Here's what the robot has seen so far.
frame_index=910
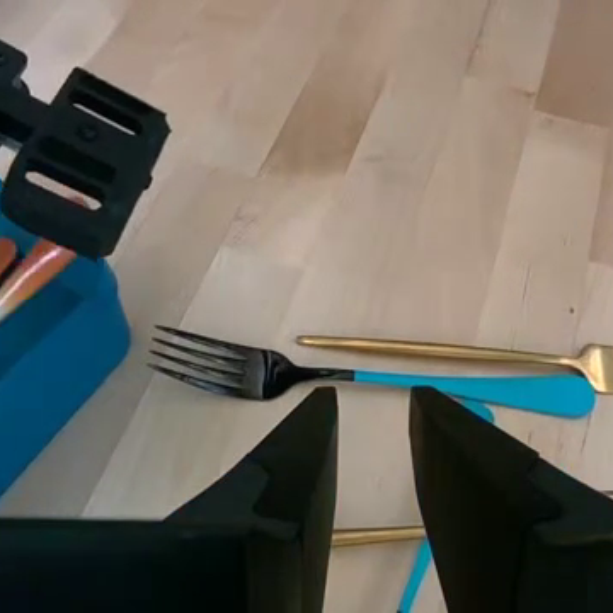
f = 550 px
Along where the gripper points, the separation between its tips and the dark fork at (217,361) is 0.141 m.
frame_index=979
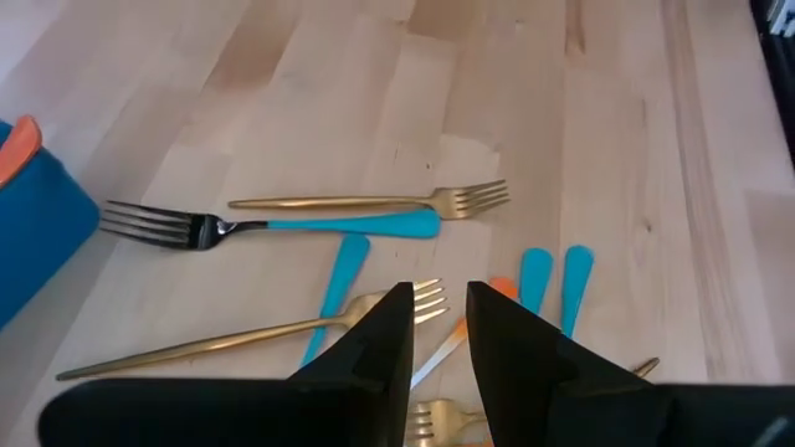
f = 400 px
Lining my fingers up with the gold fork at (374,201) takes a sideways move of 0.029 m left.
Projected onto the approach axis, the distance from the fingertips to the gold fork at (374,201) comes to 0.166 m.
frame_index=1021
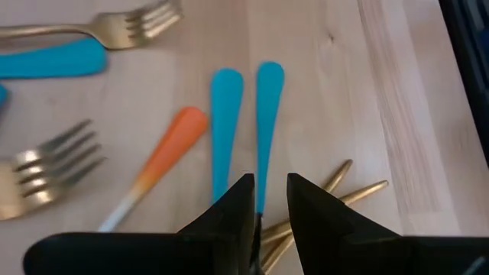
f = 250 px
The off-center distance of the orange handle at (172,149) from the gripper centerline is 0.050 m left.
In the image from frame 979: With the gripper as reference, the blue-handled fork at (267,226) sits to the left.
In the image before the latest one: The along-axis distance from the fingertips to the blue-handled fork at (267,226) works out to 0.148 m.
